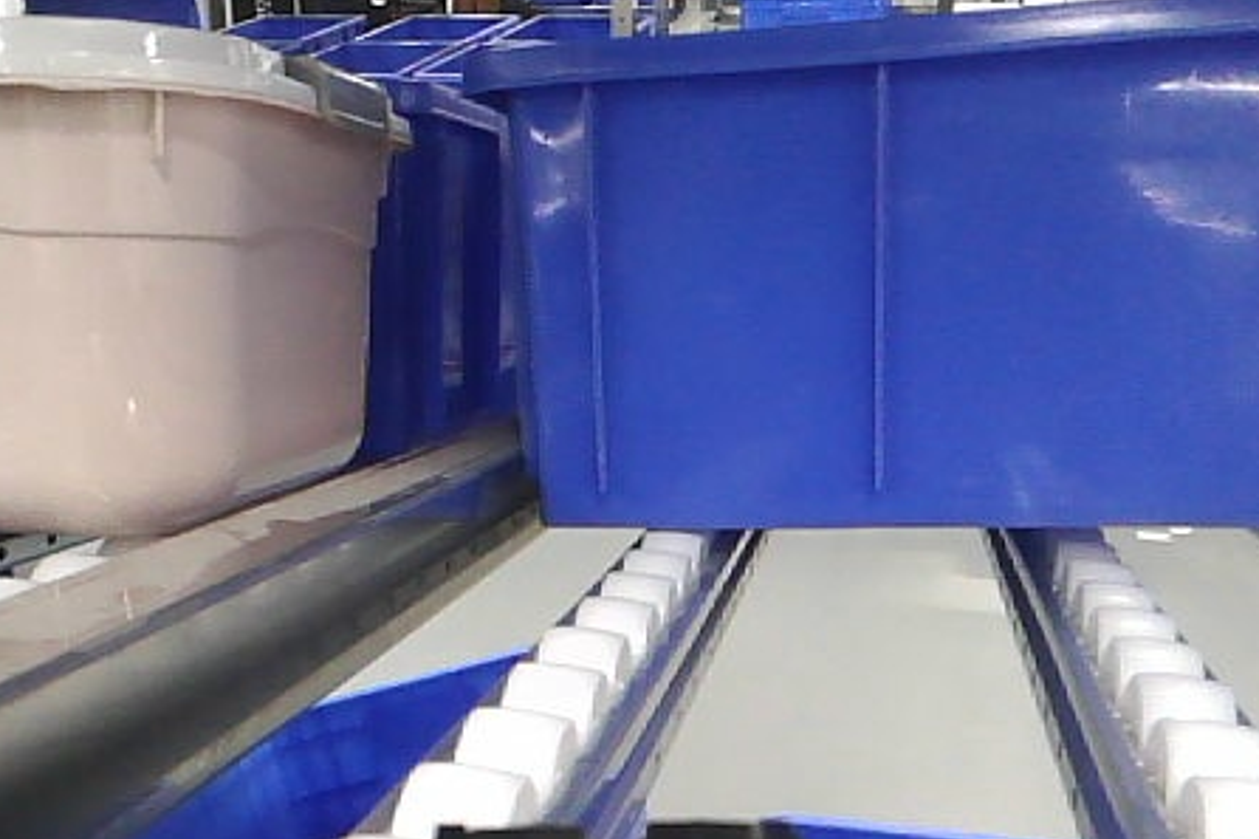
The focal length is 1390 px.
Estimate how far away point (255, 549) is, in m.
0.357
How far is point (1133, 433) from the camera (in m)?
0.469
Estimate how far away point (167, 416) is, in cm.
43.3
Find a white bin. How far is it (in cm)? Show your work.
Position in the image: (32, 272)
Edges: (50, 18), (50, 526)
Size in the image = 526 - 18 = 508 px
True size ≈ 15.2 cm
Depth = focal length · true size / size in the image = 1390 · 15.2 / 508 = 41.6 cm
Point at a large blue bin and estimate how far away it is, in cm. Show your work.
Position in the image: (1113, 261)
Edges: (985, 12), (985, 521)
Size in the image = 521 - 12 = 509 px
True size ≈ 16.6 cm
Depth = focal length · true size / size in the image = 1390 · 16.6 / 509 = 45.3 cm
